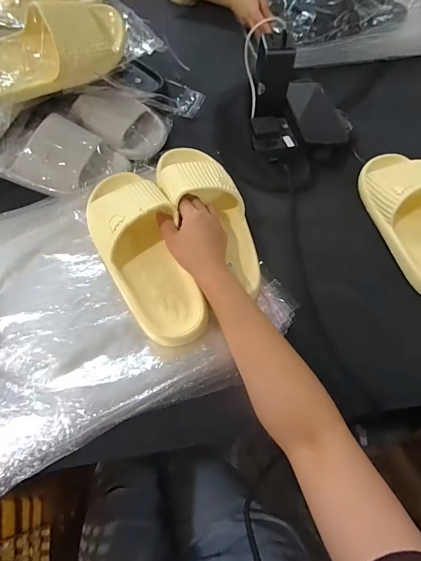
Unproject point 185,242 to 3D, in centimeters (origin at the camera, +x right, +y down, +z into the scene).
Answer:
(-3.1, -4.8, 42.4)

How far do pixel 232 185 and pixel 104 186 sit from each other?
0.184 meters

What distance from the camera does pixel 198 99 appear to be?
25.09 inches

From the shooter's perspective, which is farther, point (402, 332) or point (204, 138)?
point (204, 138)

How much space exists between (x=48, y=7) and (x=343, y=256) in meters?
0.540

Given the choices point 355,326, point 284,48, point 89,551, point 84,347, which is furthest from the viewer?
point 89,551

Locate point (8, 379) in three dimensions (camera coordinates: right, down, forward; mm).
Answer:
(-230, 112, 390)

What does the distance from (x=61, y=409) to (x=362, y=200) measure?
50.4 cm

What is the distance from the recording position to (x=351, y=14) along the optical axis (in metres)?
0.701

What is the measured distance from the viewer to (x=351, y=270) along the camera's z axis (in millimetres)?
487

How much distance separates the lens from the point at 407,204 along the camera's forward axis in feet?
1.641

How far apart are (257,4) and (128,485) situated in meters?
1.026

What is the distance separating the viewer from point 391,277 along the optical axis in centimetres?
48.4

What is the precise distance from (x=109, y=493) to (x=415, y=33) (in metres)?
1.132

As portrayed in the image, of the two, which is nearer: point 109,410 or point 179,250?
point 109,410

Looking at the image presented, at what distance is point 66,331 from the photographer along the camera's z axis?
41.8 centimetres

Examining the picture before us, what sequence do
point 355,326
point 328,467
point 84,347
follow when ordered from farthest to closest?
point 355,326, point 84,347, point 328,467

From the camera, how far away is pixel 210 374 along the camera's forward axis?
41.0cm

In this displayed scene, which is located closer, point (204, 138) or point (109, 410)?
point (109, 410)

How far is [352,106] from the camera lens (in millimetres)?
701

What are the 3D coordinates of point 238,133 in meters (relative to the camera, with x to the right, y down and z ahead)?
(0.048, -0.255, 0.595)

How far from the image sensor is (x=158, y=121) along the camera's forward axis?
60.7cm

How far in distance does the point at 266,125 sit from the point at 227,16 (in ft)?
1.740
